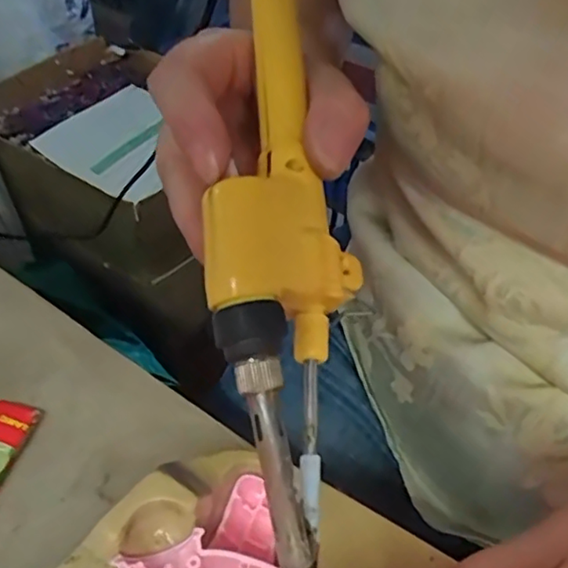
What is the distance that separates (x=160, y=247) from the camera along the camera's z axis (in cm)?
74.0

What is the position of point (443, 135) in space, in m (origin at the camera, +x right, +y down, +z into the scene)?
(0.060, -0.056, 0.235)

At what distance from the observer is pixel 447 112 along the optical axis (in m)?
0.22

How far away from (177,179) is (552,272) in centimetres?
15.7

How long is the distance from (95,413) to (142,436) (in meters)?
0.03

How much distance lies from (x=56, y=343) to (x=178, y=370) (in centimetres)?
54.0

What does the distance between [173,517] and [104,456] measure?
0.270 ft

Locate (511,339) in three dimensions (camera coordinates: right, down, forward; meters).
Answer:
(0.100, 0.024, 0.273)

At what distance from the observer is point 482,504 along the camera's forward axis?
0.998 ft

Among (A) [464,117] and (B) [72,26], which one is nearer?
(A) [464,117]

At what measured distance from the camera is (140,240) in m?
0.72

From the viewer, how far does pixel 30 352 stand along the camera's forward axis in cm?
31.3

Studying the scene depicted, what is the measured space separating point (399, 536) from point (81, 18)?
0.90m

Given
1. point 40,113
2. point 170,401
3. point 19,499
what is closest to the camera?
point 19,499

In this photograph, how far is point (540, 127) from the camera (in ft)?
0.65

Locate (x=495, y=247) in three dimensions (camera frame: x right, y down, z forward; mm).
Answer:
(91, -15, 267)

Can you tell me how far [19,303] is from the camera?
33.8 cm

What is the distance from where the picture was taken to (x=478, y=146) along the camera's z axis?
222mm

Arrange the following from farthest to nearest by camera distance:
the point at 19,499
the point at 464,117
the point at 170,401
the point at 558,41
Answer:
the point at 170,401 → the point at 19,499 → the point at 464,117 → the point at 558,41

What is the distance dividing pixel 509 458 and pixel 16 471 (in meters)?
0.22

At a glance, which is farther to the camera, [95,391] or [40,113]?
[40,113]

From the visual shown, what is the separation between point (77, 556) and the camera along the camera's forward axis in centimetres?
20.0

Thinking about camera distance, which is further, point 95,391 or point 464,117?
point 95,391
